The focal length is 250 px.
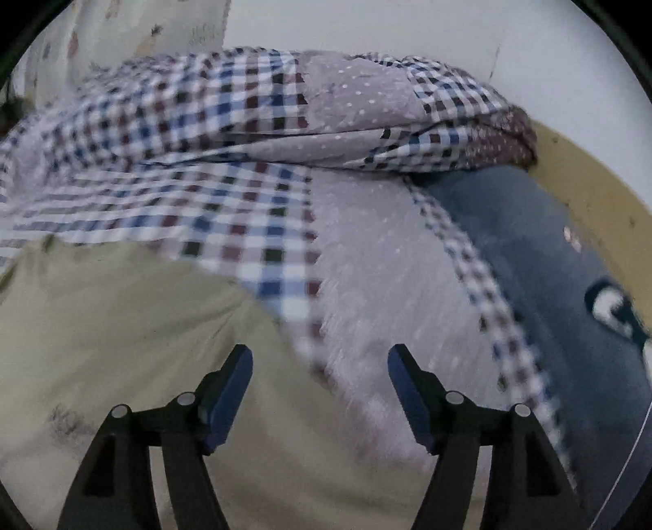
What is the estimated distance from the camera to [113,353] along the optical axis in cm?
15.1

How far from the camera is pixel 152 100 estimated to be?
0.921 ft

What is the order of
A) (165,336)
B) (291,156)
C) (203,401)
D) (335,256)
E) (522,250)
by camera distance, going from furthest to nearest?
(291,156), (522,250), (335,256), (165,336), (203,401)

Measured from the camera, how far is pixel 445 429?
0.061 meters

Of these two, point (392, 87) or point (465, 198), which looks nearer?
point (392, 87)

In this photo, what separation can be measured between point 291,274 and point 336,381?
115mm

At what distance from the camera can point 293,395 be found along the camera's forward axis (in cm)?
17.6

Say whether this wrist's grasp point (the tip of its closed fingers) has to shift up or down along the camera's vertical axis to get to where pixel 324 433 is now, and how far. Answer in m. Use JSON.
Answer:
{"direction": "down", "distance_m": 0.077}

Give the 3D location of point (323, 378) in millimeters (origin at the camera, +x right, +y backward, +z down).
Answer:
(2, -191, 77)

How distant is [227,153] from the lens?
1.254 feet

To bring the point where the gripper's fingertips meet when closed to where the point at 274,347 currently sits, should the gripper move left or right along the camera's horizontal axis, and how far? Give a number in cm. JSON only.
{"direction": "left", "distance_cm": 4.0}

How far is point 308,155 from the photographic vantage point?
43.5 cm

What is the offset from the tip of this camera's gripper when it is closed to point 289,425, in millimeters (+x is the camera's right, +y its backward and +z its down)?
(-25, -32, 68)

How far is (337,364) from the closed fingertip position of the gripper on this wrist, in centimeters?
8.0

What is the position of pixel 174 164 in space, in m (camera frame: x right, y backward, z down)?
(-0.257, -0.349, -0.204)

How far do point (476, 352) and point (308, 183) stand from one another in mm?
357

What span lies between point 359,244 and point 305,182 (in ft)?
0.522

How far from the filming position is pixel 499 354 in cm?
25.8

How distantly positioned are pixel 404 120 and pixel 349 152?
0.134 metres

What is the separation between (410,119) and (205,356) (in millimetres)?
512

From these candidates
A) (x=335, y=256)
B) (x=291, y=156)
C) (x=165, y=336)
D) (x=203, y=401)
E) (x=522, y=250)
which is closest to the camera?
(x=203, y=401)

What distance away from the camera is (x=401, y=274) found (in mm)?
302

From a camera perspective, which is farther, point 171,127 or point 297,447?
point 171,127

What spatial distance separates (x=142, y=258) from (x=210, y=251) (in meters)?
0.079

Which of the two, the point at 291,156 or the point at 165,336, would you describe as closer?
the point at 165,336

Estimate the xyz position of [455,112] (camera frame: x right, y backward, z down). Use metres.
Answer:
(0.282, -0.382, -0.356)

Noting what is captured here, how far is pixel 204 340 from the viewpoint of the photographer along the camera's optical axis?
0.187m
